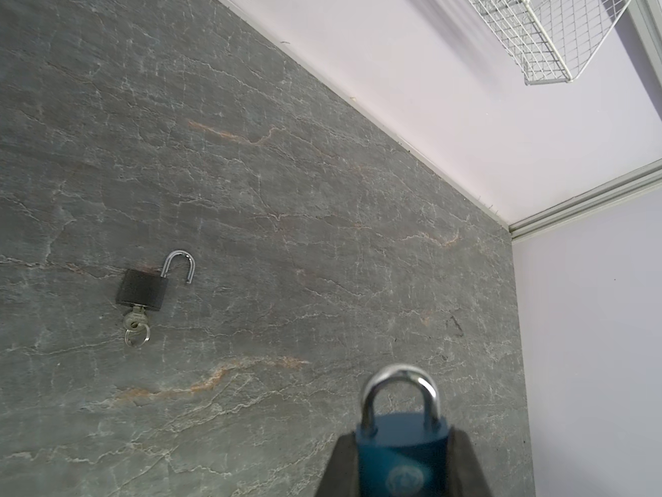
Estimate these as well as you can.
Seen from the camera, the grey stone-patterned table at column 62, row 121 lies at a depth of 35.8 cm.
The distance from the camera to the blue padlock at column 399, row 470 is 8.3 cm.
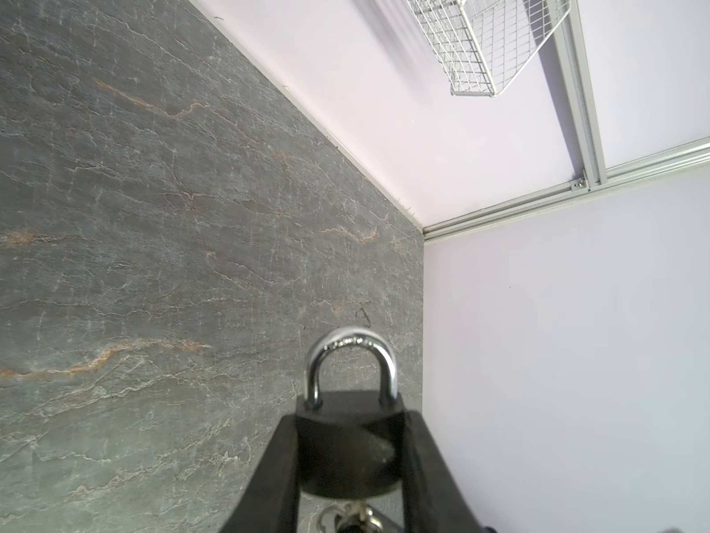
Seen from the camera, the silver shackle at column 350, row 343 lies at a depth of 8.3 cm.
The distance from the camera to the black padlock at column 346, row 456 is 8.3 cm.
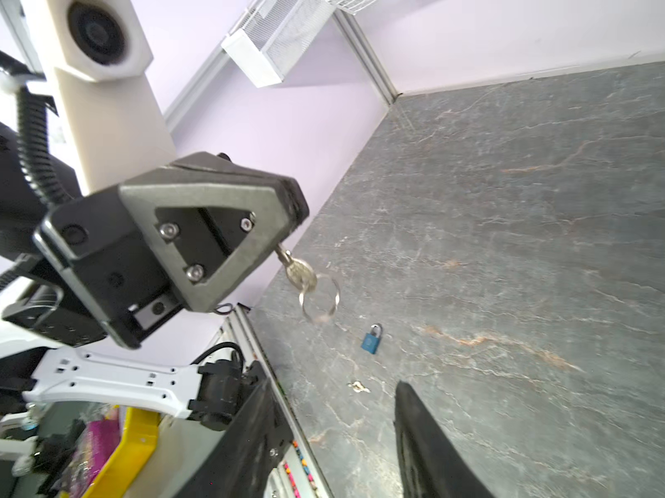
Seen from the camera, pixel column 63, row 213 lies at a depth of 10.9 cm.
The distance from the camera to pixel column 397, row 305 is 46.0 cm.
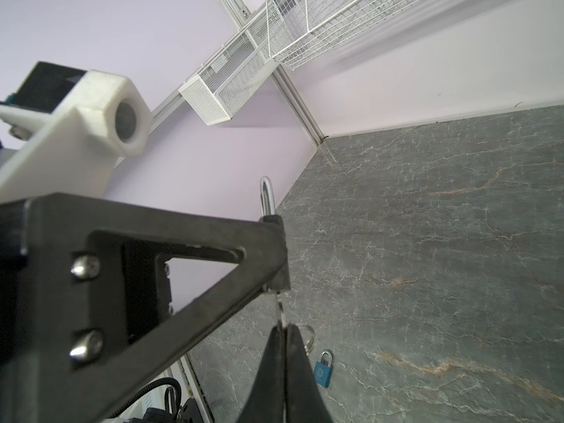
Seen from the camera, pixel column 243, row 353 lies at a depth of 47.7 cm.
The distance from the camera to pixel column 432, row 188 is 43.3 cm.
